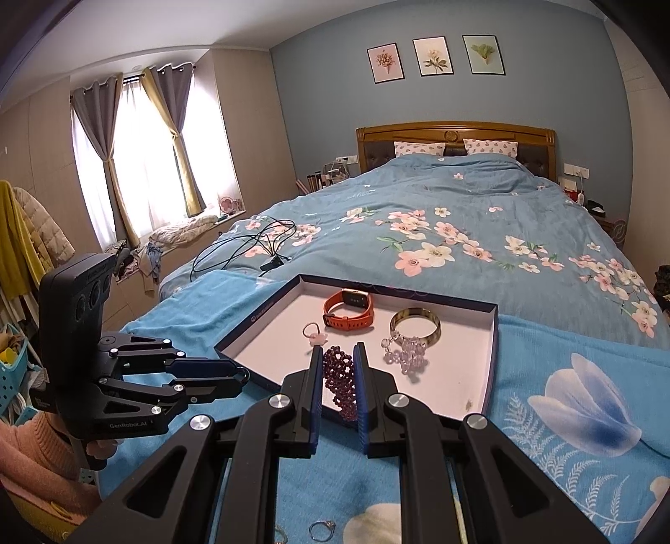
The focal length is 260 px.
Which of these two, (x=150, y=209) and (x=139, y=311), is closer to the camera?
(x=139, y=311)

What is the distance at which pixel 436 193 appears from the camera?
3.421 ft

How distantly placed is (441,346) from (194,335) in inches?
13.83

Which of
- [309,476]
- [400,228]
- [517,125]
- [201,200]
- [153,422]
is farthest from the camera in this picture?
[201,200]

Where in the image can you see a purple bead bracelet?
(338, 378)

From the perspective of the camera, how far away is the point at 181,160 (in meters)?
1.960

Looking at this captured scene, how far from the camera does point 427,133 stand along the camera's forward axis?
177.0cm

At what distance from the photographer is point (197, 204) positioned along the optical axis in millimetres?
2218

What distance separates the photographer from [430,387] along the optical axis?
0.229m

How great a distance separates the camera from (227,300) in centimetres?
43.9

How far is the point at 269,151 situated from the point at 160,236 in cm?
147.1

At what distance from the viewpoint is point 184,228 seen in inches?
76.44

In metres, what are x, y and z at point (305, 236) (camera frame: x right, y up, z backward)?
(-0.119, 0.202, -0.957)

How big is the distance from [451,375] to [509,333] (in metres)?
0.097

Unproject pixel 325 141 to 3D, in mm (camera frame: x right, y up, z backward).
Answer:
(-122, 1579, -2414)

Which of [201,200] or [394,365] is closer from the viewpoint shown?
[394,365]

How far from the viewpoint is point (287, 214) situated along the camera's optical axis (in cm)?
121.6

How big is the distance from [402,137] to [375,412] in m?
2.348
